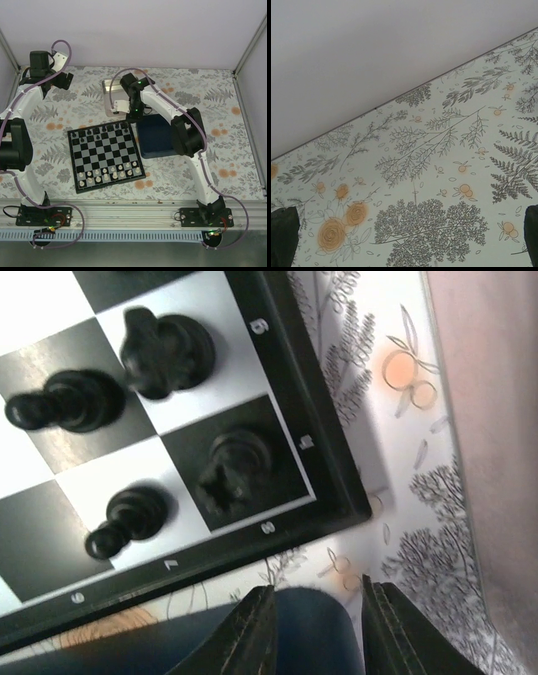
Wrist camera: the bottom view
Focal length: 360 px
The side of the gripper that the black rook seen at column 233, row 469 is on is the left.
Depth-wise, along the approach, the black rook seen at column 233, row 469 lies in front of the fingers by 20 mm.
